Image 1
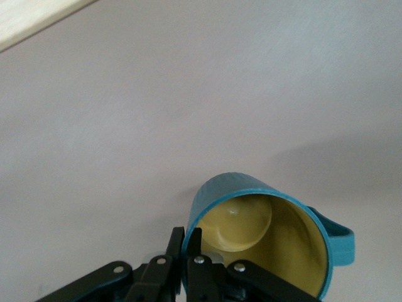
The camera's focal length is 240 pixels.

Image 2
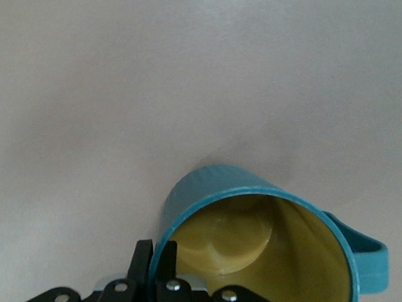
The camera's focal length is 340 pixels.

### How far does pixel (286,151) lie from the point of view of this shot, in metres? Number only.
0.237

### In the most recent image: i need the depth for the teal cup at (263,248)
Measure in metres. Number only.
0.215

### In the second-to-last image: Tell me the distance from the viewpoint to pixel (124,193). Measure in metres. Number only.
0.352

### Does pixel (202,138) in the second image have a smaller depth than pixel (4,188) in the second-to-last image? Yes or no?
Yes

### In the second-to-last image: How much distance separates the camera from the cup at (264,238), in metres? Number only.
0.208

